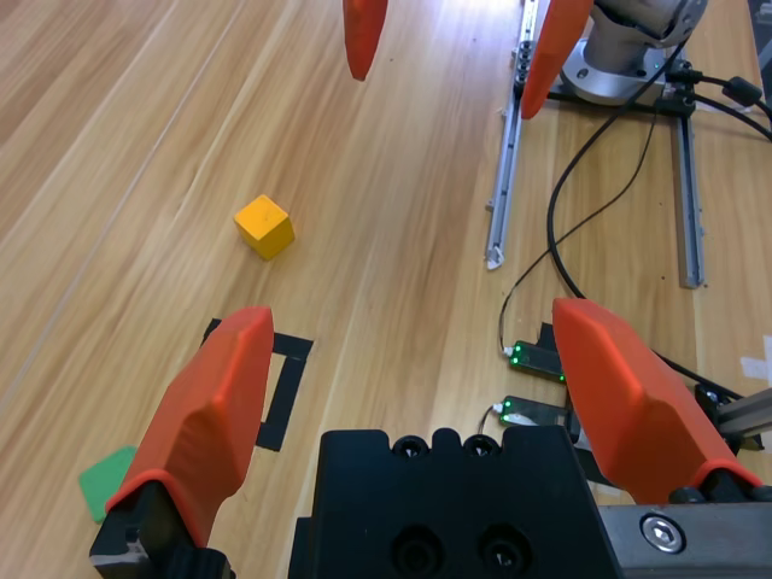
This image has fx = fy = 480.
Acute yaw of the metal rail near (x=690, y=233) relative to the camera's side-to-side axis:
76 deg
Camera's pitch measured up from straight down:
27 deg
